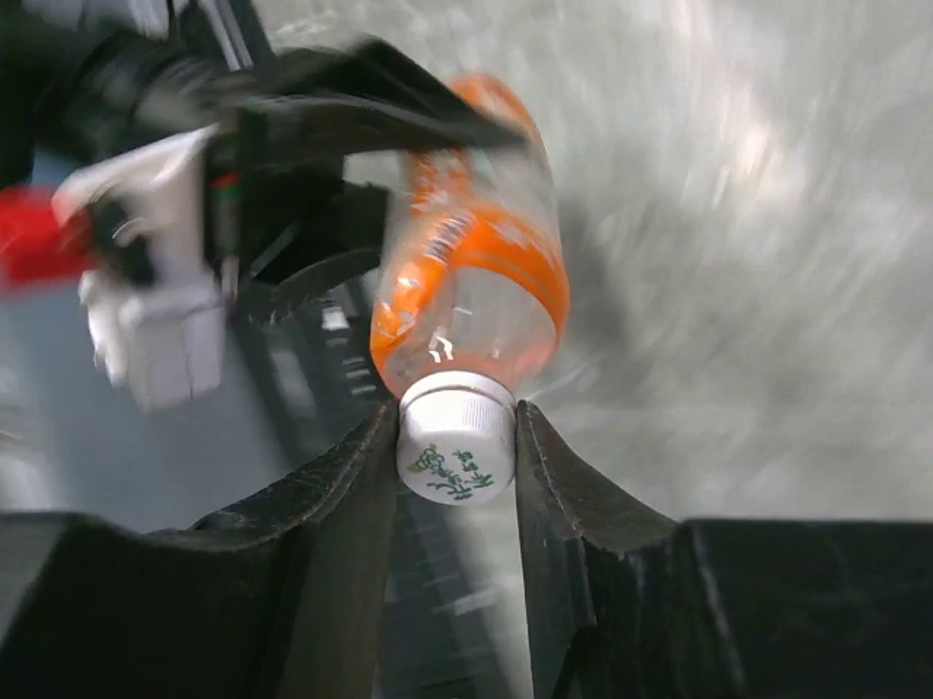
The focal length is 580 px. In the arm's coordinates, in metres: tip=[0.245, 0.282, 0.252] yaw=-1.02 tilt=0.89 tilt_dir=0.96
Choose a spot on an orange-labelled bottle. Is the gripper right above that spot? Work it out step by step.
Orange-labelled bottle: pixel (471, 306)
Where the gripper would land: (456, 417)
Error right in the image ≈ -0.009 m, ignoring height (the point only appears right of the landing spot because of the viewpoint)
Error up in the image ≈ 0.029 m
Image right, in the arm's axes = (cos(yaw), sin(yaw)) = (cos(-1.02), sin(-1.02)) = (0.523, -0.852)
Image up, in the arm's axes = (-sin(yaw), cos(yaw)) = (0.852, 0.523)
Move = error right × image right + error up × image up = -0.009 × (0.523, -0.852) + 0.029 × (0.852, 0.523) = (0.020, 0.023) m
Target = tip + move = (0.245, 0.282) + (0.020, 0.023) = (0.265, 0.305) m
Length of the move = √(0.020² + 0.023²) = 0.030 m
Lined up (within 0.02 m)? 0.030 ≥ 0.02, so no
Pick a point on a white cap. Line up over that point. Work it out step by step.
White cap: pixel (442, 436)
Where the gripper would land: (456, 417)
Error right in the image ≈ 0.014 m, ignoring height (the point only appears left of the landing spot because of the viewpoint)
Error up in the image ≈ 0.003 m
Image right, in the arm's axes = (cos(yaw), sin(yaw)) = (cos(-1.02), sin(-1.02)) = (0.523, -0.852)
Image up, in the arm's axes = (-sin(yaw), cos(yaw)) = (0.852, 0.523)
Move = error right × image right + error up × image up = 0.014 × (0.523, -0.852) + 0.003 × (0.852, 0.523) = (0.010, -0.010) m
Target = tip + move = (0.245, 0.282) + (0.010, -0.010) = (0.255, 0.272) m
Length of the move = √(0.010² + (-0.010)²) = 0.014 m
Lined up to begin with (within 0.02 m)? 0.014 < 0.02, so yes
